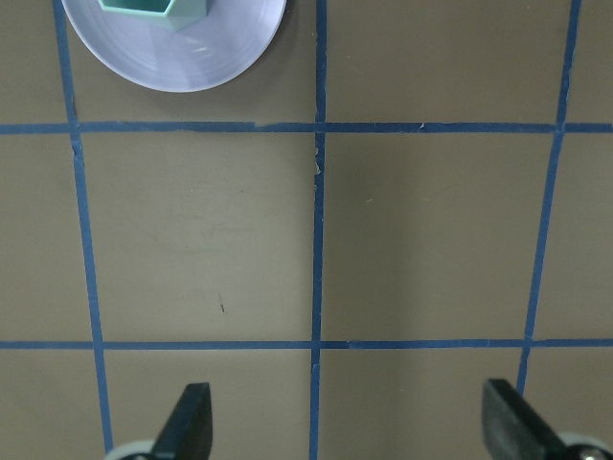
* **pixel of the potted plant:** Not in view
* **plate position in the image:** column 181, row 58
* **depth at the spot at column 495, row 100:** 44 centimeters
* **the can located at column 238, row 364 depth value:** Not in this picture
